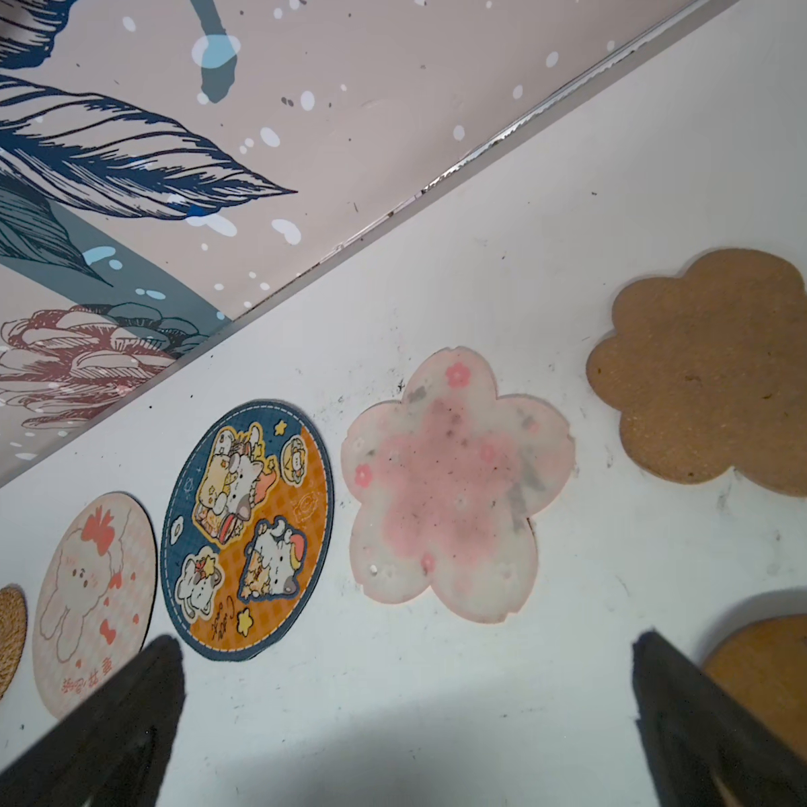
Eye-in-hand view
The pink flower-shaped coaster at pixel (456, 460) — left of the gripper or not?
No.
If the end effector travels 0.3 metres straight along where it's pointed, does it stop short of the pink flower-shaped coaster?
No.
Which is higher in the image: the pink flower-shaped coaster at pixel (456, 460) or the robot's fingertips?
The pink flower-shaped coaster at pixel (456, 460).
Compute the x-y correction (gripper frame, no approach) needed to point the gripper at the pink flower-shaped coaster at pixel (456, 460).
0.030 metres right, then 0.070 metres down.
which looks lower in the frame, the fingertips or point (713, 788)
Point (713, 788).
